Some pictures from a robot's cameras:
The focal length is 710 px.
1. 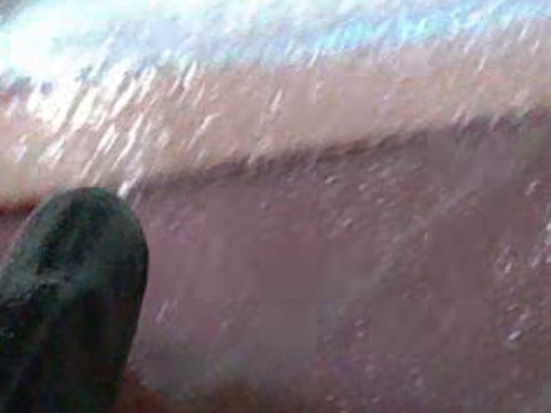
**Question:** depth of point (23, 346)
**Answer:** around 68 mm

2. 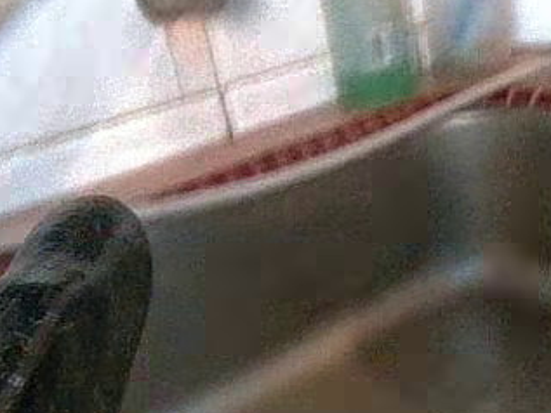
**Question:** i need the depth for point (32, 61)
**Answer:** around 441 mm

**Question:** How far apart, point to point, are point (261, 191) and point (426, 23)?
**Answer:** around 231 mm

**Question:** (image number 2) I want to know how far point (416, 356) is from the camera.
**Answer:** around 474 mm

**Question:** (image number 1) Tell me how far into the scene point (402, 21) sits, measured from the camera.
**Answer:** around 393 mm

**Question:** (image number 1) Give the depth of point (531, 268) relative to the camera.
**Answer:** around 480 mm

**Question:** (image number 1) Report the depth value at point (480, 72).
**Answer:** around 399 mm

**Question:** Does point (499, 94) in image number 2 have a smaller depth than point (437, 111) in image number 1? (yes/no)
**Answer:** no

